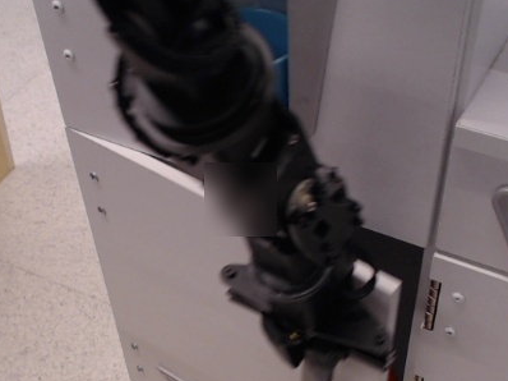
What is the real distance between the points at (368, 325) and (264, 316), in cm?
6.1
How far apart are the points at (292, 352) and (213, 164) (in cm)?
21.4
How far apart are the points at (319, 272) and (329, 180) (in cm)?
4.5
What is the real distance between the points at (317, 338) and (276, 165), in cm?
16.0
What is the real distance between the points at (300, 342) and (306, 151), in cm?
18.7
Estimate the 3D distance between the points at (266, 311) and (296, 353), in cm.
4.6
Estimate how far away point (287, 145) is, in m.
0.284
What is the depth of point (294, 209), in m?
0.306
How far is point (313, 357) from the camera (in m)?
0.427
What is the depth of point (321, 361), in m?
0.426
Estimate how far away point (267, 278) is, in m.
0.372
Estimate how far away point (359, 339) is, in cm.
39.6
